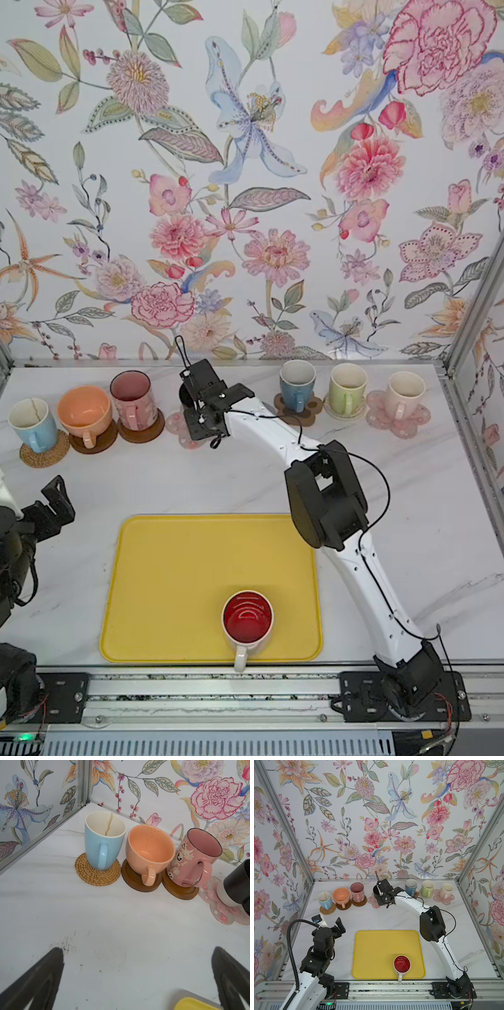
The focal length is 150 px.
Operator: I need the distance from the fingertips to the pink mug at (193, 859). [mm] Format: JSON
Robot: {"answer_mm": 278}
